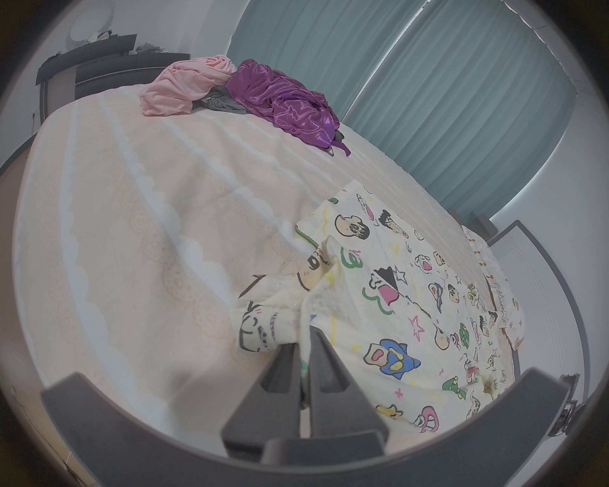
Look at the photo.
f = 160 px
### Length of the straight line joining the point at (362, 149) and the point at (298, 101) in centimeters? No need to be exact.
39

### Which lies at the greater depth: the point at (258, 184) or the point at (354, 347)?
point at (258, 184)

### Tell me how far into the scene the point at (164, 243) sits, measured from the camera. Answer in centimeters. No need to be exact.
9

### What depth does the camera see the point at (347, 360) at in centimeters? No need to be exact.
8

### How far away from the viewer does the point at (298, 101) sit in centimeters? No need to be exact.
31

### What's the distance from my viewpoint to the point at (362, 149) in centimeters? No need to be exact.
60

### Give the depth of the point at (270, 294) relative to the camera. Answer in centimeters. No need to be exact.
9

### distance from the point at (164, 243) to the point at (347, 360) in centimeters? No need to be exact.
14

